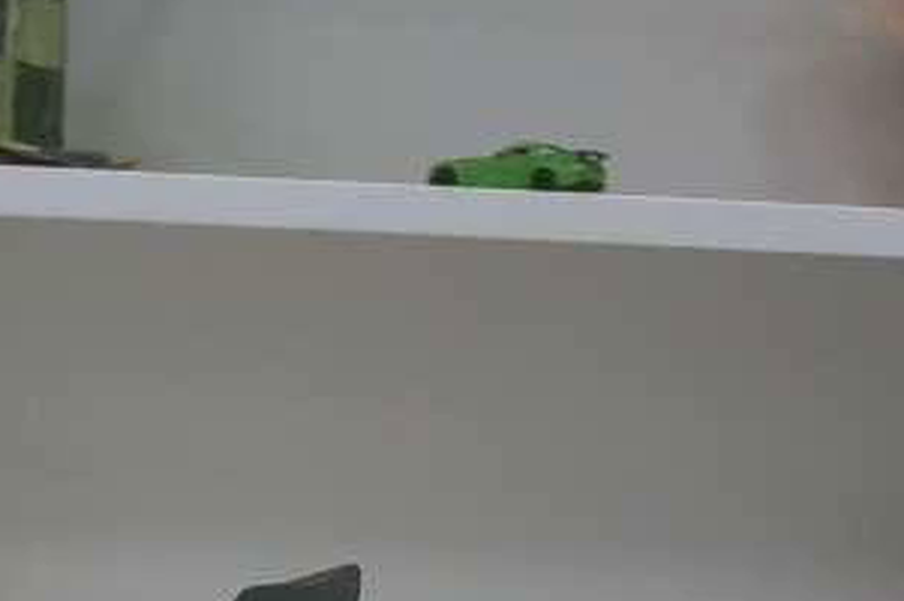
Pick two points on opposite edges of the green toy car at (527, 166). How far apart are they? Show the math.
Actual size ≈ 7.8 cm
Edge pixels: (433, 166), (605, 166)
Size in the image = 605 − 433 = 172 px
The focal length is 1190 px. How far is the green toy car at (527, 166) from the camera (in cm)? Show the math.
Distance from the camera = focal length × actual size / size in the image = 1190 × 7.8 / 172 = 54.0 cm
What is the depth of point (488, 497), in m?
0.685
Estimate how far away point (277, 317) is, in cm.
67.2
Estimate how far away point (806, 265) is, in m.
0.684
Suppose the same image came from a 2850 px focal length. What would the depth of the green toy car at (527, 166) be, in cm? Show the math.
Distance from the camera = focal length × actual size / size in the image = 2850 × 7.8 / 172 = 129.2 cm
